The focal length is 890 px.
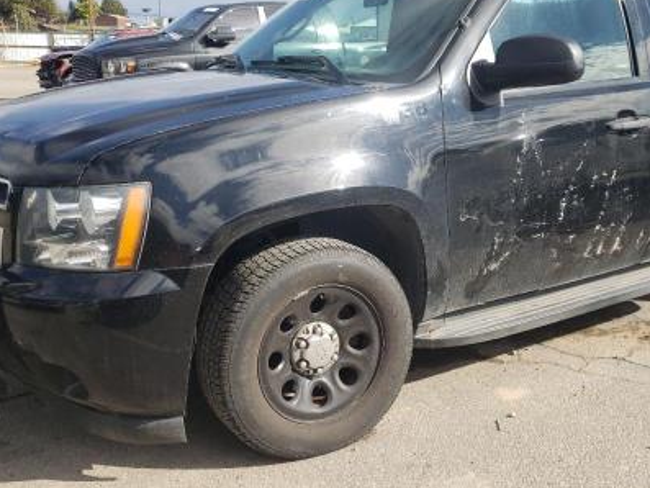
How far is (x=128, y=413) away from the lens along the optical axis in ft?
10.0

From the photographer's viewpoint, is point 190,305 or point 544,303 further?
point 544,303

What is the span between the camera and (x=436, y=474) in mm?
3241

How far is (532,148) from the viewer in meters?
3.65

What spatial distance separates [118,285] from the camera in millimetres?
2868

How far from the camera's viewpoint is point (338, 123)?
3201 mm

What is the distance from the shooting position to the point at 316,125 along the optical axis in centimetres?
317

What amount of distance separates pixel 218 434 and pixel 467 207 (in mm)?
1336

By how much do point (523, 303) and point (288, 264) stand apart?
4.21 ft

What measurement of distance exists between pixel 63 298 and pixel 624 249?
8.61ft

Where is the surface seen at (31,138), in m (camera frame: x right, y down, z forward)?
(-1.01, -0.36, 3.10)

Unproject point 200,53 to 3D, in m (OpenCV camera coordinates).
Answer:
(-1.75, -2.69, 12.53)

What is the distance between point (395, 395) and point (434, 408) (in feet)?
1.20

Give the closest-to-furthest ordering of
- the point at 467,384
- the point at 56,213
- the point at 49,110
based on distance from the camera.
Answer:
1. the point at 56,213
2. the point at 49,110
3. the point at 467,384

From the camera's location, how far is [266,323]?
3082 millimetres

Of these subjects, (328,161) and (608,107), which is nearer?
(328,161)

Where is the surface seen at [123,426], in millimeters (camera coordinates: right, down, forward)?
(-673, 610, 3038)

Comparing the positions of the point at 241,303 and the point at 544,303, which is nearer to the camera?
the point at 241,303

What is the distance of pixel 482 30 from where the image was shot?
11.8 feet

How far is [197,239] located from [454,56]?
4.37 ft

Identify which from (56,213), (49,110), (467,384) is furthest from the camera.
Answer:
(467,384)

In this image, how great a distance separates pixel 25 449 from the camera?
3.49m

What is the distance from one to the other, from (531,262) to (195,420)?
5.12 ft
